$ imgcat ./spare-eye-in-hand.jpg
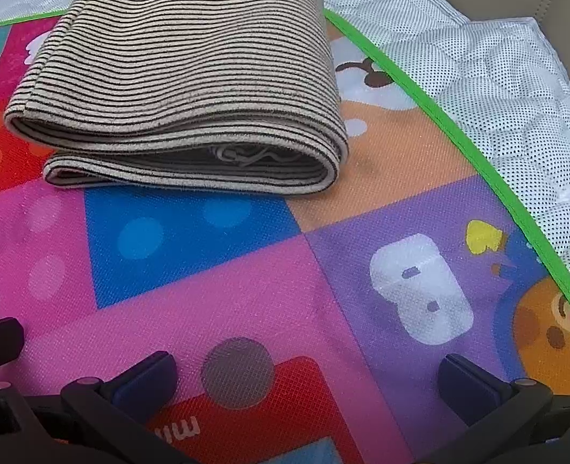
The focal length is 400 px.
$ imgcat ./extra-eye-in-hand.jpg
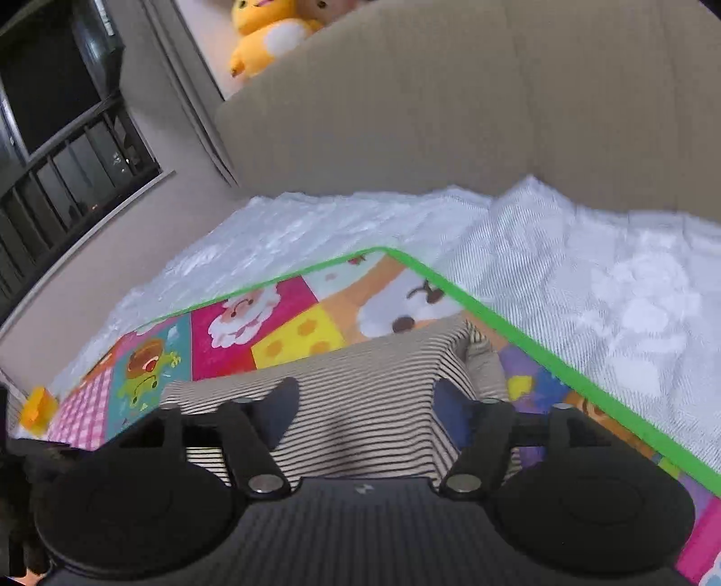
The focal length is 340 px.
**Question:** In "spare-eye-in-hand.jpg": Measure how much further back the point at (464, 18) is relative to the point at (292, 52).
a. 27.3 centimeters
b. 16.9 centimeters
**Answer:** b. 16.9 centimeters

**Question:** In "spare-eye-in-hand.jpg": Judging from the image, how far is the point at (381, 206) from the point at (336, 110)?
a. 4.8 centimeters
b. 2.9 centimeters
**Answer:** a. 4.8 centimeters

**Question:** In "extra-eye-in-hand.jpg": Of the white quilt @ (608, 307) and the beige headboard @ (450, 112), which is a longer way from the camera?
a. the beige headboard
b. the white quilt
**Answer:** a. the beige headboard

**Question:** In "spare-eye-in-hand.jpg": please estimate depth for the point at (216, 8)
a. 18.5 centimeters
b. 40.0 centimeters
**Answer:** a. 18.5 centimeters

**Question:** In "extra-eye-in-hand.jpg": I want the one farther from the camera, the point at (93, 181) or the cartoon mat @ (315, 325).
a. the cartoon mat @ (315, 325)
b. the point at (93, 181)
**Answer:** b. the point at (93, 181)

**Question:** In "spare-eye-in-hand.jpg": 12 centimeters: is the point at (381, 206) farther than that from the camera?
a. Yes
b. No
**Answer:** a. Yes

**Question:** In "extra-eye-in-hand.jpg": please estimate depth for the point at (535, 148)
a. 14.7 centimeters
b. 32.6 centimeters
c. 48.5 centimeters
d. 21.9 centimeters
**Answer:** b. 32.6 centimeters

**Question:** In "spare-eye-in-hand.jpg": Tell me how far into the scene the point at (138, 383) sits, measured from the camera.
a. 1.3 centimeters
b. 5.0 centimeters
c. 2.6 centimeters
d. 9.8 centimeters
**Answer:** d. 9.8 centimeters

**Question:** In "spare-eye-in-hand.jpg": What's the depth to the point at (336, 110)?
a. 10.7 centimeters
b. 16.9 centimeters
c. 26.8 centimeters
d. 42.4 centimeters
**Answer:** b. 16.9 centimeters

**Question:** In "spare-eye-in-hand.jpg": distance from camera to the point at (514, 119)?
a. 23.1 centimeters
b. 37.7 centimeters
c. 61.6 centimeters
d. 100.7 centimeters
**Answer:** a. 23.1 centimeters

